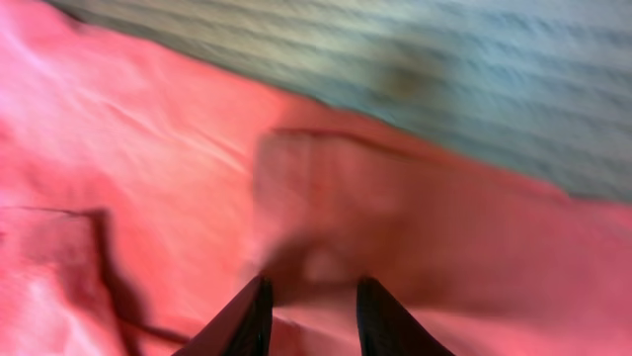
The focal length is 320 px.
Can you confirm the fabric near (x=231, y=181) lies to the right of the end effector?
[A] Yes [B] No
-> [B] No
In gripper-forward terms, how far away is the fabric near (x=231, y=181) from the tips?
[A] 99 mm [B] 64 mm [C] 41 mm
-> [C] 41 mm
